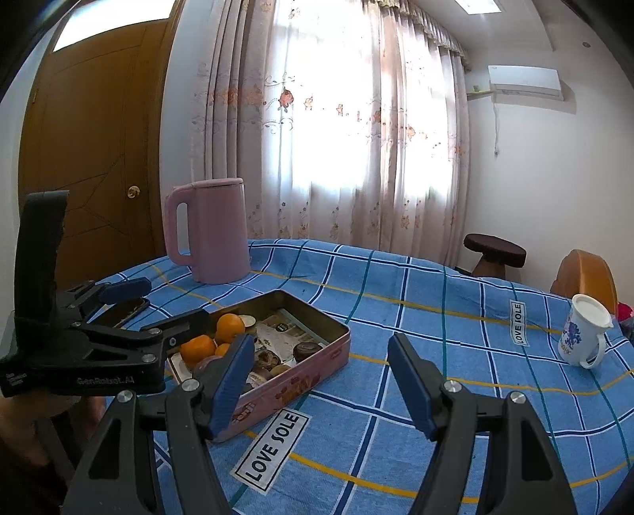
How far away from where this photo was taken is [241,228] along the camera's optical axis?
49.2cm

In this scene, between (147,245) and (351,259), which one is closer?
(351,259)

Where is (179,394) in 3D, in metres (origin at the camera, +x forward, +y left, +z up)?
(0.066, 0.049, -0.042)

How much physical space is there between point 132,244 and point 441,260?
2.370 meters

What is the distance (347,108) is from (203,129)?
2.637 feet

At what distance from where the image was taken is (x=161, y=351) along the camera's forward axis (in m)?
0.104

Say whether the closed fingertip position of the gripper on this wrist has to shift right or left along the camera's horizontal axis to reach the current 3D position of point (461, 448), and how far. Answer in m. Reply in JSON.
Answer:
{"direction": "right", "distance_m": 0.039}

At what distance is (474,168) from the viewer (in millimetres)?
1973

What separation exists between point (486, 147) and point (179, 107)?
258.8 cm

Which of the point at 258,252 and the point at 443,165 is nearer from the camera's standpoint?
the point at 258,252

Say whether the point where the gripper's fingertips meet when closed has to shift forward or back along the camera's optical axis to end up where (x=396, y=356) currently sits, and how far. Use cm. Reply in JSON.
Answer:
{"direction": "back", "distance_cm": 2.5}

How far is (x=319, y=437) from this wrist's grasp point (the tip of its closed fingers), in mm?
131

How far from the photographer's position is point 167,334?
12.1cm

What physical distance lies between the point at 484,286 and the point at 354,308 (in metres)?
0.251

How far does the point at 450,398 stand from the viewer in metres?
0.068

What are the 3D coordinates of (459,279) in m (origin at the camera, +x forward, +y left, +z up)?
(0.396, -0.257, -0.012)

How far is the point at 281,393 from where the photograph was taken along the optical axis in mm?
214

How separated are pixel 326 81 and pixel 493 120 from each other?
1.880 meters

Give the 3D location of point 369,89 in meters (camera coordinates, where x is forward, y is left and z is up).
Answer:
(1.134, -0.299, 1.102)

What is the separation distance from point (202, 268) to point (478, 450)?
0.544 meters

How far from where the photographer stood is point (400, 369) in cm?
9.7

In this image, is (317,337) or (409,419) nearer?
(409,419)

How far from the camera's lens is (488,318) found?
348mm

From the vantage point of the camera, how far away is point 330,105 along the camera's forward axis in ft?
3.598

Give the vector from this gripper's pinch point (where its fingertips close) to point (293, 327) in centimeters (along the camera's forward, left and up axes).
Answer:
(22.3, 3.9, -4.3)

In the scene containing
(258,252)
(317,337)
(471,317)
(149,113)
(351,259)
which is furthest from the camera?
(149,113)

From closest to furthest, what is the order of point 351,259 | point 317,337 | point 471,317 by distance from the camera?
point 317,337, point 471,317, point 351,259
